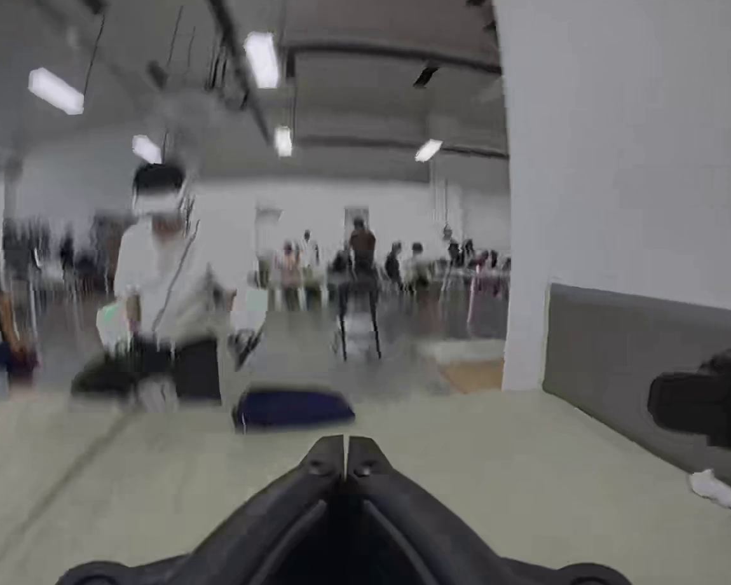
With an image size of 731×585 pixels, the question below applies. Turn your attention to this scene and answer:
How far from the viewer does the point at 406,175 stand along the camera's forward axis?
28.370 ft

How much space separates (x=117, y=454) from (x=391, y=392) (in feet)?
6.911

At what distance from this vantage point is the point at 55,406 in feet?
2.903

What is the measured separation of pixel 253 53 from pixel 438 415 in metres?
4.446

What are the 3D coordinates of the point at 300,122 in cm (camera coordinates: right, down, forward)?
(-155.9, -420.0, 819.7)

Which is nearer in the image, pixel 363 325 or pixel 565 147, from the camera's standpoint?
pixel 565 147

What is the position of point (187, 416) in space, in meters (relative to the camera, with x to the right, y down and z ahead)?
(-0.541, 0.381, 0.980)

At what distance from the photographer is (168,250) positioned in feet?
4.078

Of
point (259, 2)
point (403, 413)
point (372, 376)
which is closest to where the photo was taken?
point (403, 413)

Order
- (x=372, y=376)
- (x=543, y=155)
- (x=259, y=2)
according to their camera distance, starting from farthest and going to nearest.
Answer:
(x=259, y=2) > (x=372, y=376) > (x=543, y=155)

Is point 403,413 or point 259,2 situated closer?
point 403,413

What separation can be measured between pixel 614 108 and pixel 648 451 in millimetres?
1016

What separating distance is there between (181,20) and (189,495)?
7.126 metres

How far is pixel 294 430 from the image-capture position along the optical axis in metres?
0.944

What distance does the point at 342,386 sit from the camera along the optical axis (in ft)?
9.106

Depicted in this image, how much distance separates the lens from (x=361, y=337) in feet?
10.778

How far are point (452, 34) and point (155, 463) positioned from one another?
23.708 feet

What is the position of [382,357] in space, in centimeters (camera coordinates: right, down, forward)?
(18.0, 65.8, 365.0)

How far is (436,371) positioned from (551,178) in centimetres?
215.4

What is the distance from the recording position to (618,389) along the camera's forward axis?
821mm

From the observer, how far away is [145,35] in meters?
4.722

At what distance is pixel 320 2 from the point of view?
15.253 feet

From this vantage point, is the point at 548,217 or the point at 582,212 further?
the point at 548,217
